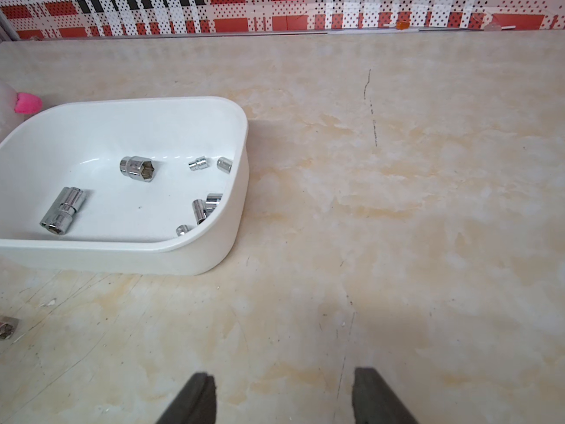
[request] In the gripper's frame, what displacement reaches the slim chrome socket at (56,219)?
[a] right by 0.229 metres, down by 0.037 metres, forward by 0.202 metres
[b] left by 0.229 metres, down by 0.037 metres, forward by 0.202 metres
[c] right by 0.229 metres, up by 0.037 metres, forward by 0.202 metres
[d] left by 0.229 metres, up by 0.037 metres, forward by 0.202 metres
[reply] b
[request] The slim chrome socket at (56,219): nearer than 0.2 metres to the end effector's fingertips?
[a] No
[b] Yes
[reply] a
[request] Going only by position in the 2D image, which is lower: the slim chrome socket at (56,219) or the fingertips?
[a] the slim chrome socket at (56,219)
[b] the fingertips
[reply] b
